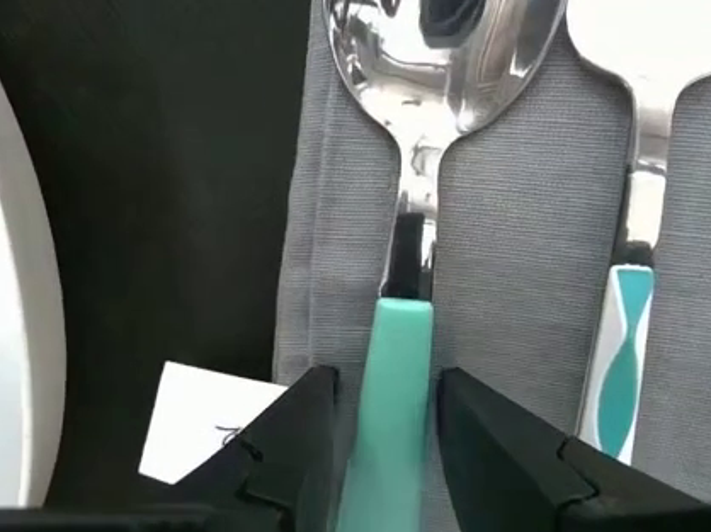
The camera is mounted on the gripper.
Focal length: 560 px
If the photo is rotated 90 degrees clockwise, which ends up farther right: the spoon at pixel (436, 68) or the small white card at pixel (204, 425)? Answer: The spoon.
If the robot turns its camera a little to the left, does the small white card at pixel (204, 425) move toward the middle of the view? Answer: Yes.
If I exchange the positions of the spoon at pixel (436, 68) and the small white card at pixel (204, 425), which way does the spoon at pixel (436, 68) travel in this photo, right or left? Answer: Left.
